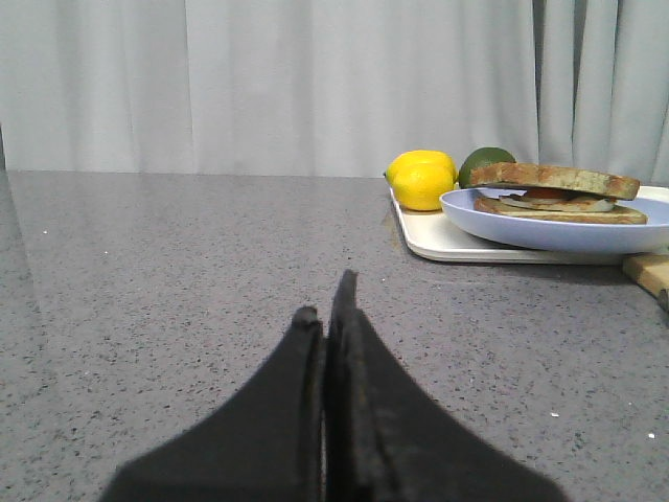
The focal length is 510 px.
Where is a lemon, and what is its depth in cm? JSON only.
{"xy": [419, 183], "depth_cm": 57.7}
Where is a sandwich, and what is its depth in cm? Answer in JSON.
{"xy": [560, 194], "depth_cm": 49.0}
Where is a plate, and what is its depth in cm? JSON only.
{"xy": [535, 234], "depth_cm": 41.0}
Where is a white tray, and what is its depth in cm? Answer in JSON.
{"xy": [433, 237], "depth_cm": 51.3}
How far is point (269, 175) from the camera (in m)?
0.792
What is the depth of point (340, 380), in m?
0.096
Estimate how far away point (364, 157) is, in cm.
78.5
